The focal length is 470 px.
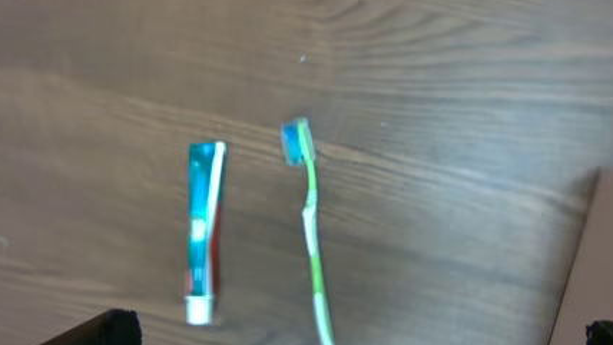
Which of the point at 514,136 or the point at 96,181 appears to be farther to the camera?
the point at 96,181

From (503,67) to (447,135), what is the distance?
0.071 m

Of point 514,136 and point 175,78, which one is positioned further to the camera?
point 175,78

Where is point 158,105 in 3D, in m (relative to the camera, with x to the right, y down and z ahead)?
(-0.124, -0.057, 0.412)

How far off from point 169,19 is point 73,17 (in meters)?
0.088

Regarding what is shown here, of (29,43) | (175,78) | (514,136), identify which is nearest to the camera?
(514,136)

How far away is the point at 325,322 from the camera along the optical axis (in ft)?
1.229

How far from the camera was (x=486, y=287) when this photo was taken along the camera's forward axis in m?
0.357

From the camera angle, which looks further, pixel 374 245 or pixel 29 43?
pixel 29 43

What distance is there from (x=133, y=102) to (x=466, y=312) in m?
0.328

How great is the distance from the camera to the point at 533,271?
0.350 metres

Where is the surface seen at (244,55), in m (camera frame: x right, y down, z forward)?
(-0.051, -0.099, 0.399)

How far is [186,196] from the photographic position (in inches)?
15.93

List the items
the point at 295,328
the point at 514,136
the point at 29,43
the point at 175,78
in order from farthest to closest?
1. the point at 29,43
2. the point at 175,78
3. the point at 295,328
4. the point at 514,136

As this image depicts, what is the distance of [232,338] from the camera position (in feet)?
1.292

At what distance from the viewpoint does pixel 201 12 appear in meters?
0.408

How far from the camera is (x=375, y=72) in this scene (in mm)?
378

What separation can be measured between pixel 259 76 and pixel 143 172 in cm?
12.8

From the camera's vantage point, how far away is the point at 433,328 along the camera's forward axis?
1.192 ft

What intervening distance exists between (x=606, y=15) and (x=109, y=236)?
0.450 m

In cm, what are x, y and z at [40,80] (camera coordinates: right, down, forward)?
(-23.0, -8.0, 43.3)

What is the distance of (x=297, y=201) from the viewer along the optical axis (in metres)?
0.387

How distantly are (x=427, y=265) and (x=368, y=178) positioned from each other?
85mm
